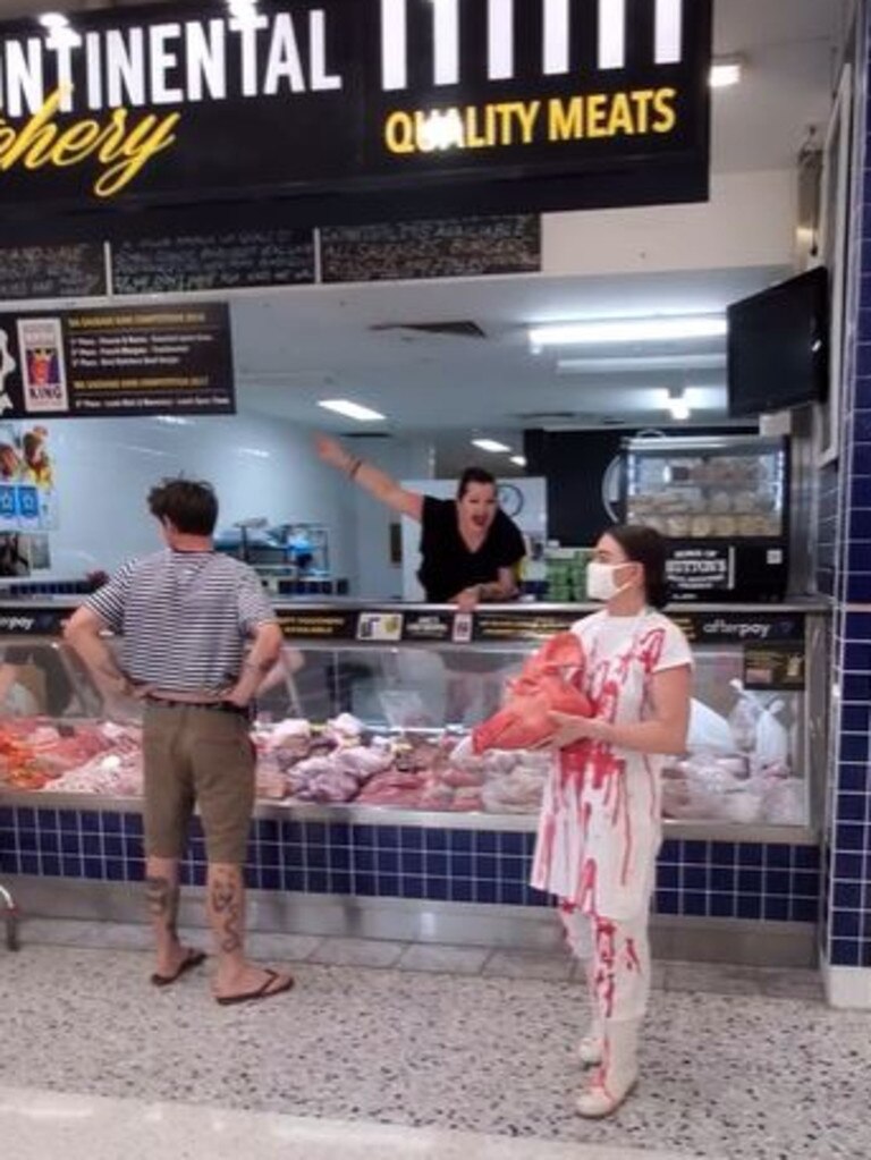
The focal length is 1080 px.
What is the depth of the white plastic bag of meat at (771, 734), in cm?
374.0
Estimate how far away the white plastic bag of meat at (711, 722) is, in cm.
379.9
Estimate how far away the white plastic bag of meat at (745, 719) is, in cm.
378.7
